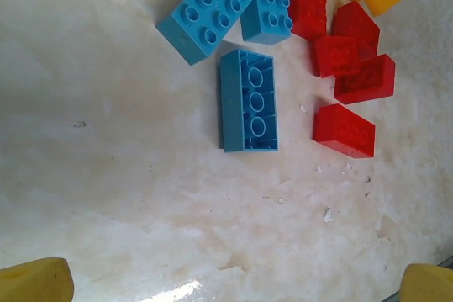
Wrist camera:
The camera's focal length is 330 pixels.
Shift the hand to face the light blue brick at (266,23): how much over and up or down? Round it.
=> right 1 inch, then up 2 inches
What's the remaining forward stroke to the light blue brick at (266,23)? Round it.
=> around 7 inches
